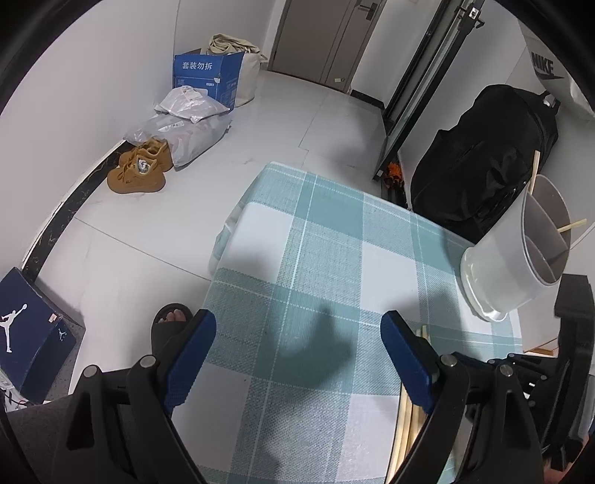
What distance is point (208,125) from the camera at? Answer in millimeters. Reply in plain English.
In this image, the depth of point (208,125) is roughly 794 mm.
Camera-wise, the blue cardboard box at (206,76) or point (321,331), which is closer? Reply in plain English.
Of the two, the blue cardboard box at (206,76) and point (321,331), the one nearest the camera is point (321,331).
How far does the camera sit from point (203,266)? Answer in millimeters. Reply in plain English.
The camera is separated from point (203,266) by 602 mm.
Give the depth of point (312,73) relative to the camera. Answer in millimeters. Reply in plain English.
The estimated depth of point (312,73) from the camera is 1739 mm.
Need depth of point (147,214) from the camera. Answer in millimeters. Reply in plain English.
The depth at point (147,214) is 632 mm.
